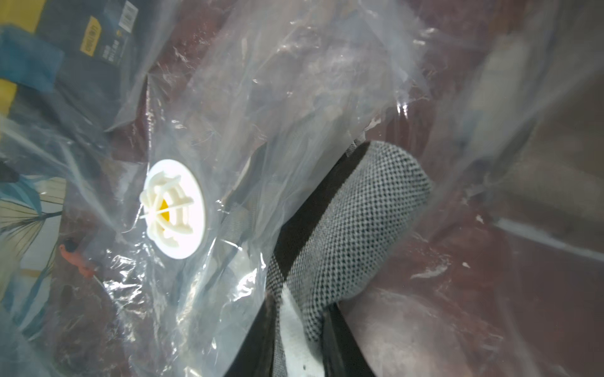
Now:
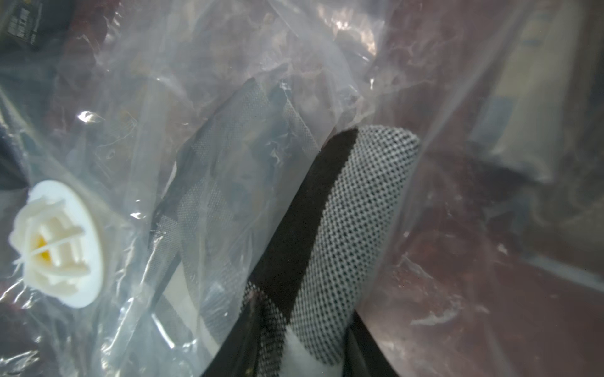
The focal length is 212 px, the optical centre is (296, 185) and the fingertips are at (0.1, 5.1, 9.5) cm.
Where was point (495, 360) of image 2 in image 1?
[475, 302]
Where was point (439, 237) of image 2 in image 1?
[434, 212]
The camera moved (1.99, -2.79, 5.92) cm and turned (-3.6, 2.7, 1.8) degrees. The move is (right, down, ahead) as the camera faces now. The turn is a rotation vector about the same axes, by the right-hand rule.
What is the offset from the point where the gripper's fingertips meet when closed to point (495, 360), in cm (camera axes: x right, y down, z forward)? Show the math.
In image 1: (475, 302)
Lens distortion: small
With the camera's turn undone = (475, 302) rotated by (3.6, -2.7, -1.8) degrees = (457, 276)
Shift in y = 276 − 360 = -84 px
Pixels from centre = 276 − 185 = 91 px
Depth = (focal length × move down − pixels from centre × move ahead) / shift = (212 × (-2.79) − 91 × 5.92) / (-84) = (-591.48 − 538.72) / (-84) = -1130.2 / (-84) = 13.5 cm
Right of the camera ≈ 12.7 cm
Down from the camera ≈ 10.4 cm
From the fingertips = (right, down, depth) − fingertips = (12.7, 10.4, 13.5) − (0.1, 5.1, 9.5) = (12.6, 5.3, 4.0) cm
Between the fingers? no
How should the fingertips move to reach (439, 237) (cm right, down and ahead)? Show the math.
In image 1: (434, 212)
Lens distortion: small
With the camera's turn undone = (434, 212) rotated by (3.6, -2.7, -1.8) degrees = (420, 194)
Shift in y = 194 − 237 = -43 px
Pixels from centre = 194 − 185 = 9 px
Depth = (focal length × move down − pixels from centre × move ahead) / shift = (212 × (-2.79) − 9 × 5.92) / (-43) = (-591.48 − 53.28) / (-43) = -644.76 / (-43) = 15.0 cm
Right of the camera ≈ 10.1 cm
Down from the camera ≈ 3.5 cm
From the fingertips = (right, down, depth) − fingertips = (10.1, 3.5, 15.0) − (0.1, 5.1, 9.5) = (10.0, -1.6, 5.5) cm
Between the fingers? no
